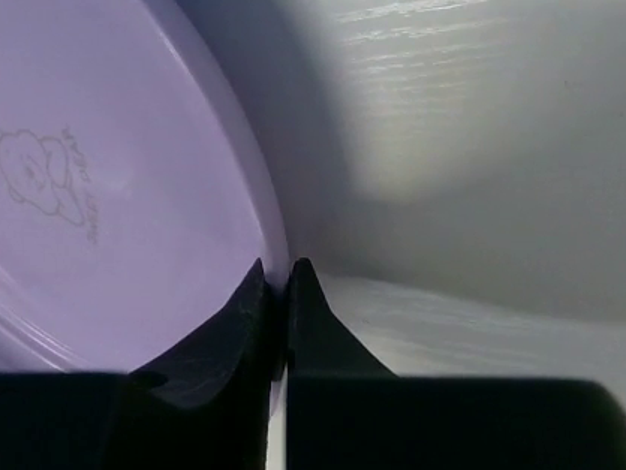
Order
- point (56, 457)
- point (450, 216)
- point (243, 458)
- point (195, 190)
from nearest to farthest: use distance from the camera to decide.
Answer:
point (56, 457) → point (243, 458) → point (450, 216) → point (195, 190)

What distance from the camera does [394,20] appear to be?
0.109 m

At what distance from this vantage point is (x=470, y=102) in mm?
112

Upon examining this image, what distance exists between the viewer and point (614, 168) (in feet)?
0.349

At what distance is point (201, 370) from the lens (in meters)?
0.080

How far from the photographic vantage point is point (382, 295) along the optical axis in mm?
147

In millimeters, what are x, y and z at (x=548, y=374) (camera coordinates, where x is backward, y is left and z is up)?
(-138, -54, -32)

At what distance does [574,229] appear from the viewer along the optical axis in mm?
116

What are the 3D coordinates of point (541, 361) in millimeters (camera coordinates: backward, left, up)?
(-137, -52, -29)

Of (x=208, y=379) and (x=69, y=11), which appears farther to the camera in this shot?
(x=69, y=11)

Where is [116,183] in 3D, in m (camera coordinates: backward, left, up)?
(-0.161, 0.054, 0.014)

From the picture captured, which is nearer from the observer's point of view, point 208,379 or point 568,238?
point 208,379

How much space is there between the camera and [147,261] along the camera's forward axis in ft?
0.567

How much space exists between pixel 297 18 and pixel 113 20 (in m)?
0.043

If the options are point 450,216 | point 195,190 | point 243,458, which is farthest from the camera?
point 195,190

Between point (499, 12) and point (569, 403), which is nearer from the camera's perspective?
point (569, 403)

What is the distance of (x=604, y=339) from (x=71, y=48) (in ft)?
0.457

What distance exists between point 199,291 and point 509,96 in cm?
10.0

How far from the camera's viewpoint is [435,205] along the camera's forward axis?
0.417 ft

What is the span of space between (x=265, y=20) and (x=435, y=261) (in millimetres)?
65

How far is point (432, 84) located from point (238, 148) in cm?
4.0

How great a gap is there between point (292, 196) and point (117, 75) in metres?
0.051

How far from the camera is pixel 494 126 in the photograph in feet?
0.367
